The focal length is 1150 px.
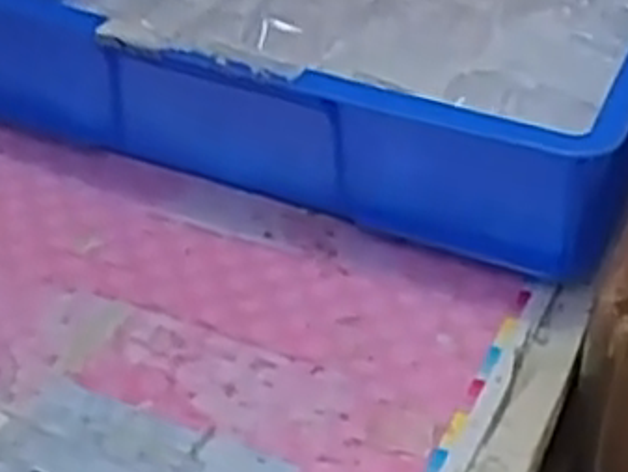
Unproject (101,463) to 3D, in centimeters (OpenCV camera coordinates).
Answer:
(-7.6, 8.2, 43.0)

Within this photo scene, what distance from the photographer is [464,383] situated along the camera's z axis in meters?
0.46

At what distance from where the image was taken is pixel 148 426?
0.44 metres

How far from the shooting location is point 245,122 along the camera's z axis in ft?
1.70

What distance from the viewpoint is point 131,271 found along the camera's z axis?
1.671 ft

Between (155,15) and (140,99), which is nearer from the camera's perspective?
(140,99)

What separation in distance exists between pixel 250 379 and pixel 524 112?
0.19 meters

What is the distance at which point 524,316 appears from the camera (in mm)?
485

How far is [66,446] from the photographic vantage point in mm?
436

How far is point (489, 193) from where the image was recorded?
48.5 centimetres

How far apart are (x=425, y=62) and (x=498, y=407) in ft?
0.68

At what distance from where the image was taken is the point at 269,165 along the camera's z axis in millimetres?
537

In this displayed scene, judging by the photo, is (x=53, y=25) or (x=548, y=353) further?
(x=53, y=25)

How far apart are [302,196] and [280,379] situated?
0.11 m

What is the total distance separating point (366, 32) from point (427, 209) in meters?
0.14

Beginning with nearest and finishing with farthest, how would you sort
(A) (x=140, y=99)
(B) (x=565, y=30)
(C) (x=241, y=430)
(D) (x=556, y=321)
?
(C) (x=241, y=430)
(D) (x=556, y=321)
(A) (x=140, y=99)
(B) (x=565, y=30)

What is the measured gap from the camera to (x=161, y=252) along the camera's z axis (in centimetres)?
52.5

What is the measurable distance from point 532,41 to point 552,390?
0.21 metres

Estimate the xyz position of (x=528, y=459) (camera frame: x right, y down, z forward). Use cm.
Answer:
(8.0, 8.3, 43.1)

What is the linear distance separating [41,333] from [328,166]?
0.14 m

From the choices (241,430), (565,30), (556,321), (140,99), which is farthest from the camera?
(565,30)

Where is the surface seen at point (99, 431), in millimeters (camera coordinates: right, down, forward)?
(-79, 72, 441)

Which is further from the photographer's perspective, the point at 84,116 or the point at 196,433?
the point at 84,116
